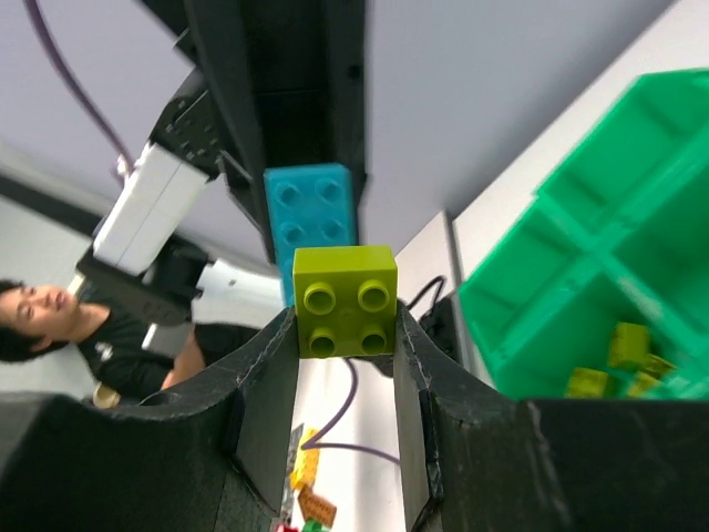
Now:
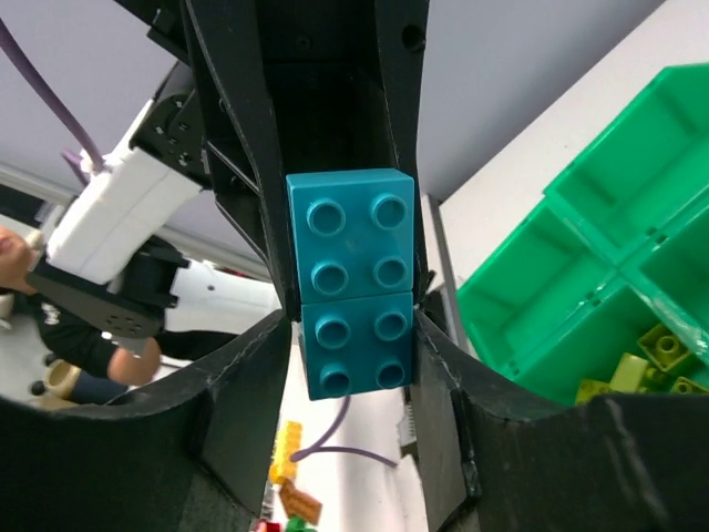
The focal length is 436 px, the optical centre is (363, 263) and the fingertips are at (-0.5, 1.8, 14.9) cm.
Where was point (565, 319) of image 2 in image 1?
[549, 306]
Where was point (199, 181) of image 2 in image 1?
[206, 171]
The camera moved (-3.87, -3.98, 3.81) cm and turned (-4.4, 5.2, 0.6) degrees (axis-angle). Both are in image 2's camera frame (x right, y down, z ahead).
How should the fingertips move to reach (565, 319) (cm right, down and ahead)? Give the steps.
Match in image 1: (549, 306)
Lens distortion: small
With the camera's turn undone = (549, 306) rotated by (4.4, -5.2, -0.6) degrees = (503, 270)
Disparity in x = 503 - 565 = -62 px
Pixels from centre = 503 - 363 = 140 px
Depth = (focal length · move right - pixels from centre · move ahead) / disparity = (436 · (-3.87) - 140 · 3.81) / (-62) = (-1687.32 - 533.4) / (-62) = -2220.72 / (-62) = 35.8 cm
Right of the camera = (x - centre x) · depth / focal length = (565 - 363) · 35.8 / 436 = 16.6 cm
Down from the camera = (y - centre y) · depth / focal length = (319 - 263) · 35.8 / 436 = 4.6 cm
From the fingertips = (right, down, depth) - fingertips = (16.6, 4.6, 35.8) - (-0.5, 1.8, 14.9) = (17.1, 2.8, 20.9) cm
If I closed now, would that point be between the fingertips? no
